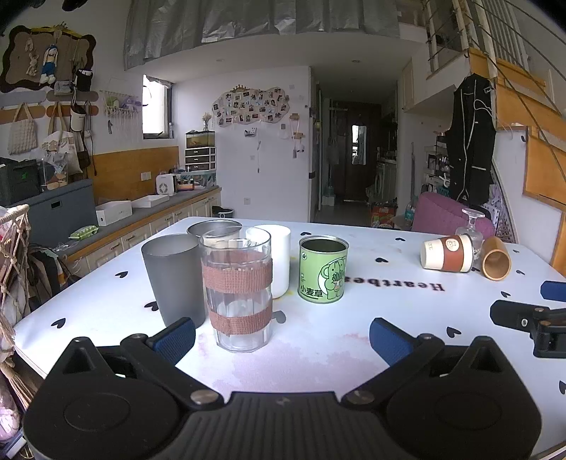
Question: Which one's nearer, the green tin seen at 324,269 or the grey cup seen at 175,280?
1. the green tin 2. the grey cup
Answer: 2.

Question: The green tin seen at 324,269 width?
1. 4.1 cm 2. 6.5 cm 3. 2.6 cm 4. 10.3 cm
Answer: 2.

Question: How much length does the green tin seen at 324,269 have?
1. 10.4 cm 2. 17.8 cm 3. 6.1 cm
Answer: 1.

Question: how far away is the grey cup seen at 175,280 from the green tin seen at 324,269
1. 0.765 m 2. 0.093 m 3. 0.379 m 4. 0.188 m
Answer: 4.

